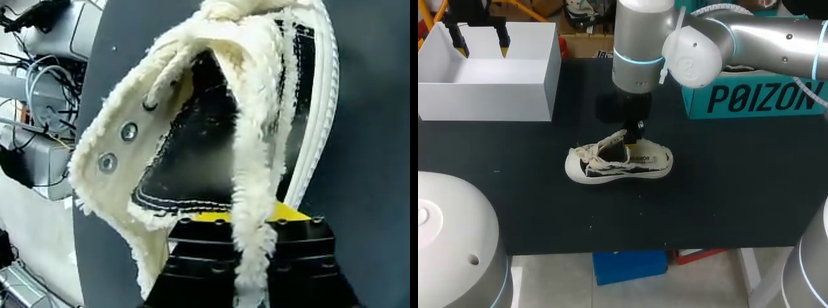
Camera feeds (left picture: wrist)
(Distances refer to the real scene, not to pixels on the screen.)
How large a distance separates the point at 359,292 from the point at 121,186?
0.261 meters

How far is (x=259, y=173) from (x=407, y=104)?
0.634 feet

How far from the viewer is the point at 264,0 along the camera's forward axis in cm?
10.1

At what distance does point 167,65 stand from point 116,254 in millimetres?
236

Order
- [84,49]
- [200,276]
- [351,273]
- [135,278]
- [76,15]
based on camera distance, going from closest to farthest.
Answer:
[200,276] → [351,273] → [135,278] → [76,15] → [84,49]

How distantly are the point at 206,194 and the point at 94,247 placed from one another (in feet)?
0.742

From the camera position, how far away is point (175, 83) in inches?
4.35

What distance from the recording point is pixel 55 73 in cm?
84.5

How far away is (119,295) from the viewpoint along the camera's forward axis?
0.871ft

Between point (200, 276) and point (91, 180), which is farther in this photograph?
point (91, 180)

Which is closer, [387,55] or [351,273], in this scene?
[387,55]

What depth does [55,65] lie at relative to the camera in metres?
0.809

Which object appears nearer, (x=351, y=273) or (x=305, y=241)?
(x=305, y=241)

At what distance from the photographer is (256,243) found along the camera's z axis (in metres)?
0.080

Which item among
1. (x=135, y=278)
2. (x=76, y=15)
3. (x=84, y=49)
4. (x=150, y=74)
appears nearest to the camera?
(x=150, y=74)

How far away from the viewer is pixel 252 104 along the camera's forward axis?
3.55 inches

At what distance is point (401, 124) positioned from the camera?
0.573 ft

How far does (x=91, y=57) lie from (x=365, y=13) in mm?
293

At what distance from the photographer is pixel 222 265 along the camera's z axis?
74 millimetres

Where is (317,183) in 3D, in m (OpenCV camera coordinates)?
(0.097, 0.029, 0.200)

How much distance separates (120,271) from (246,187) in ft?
0.798

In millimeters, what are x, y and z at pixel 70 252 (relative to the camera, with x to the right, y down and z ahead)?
(-813, 606, 1212)

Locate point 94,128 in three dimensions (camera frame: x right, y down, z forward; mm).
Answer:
(-48, -9, 98)
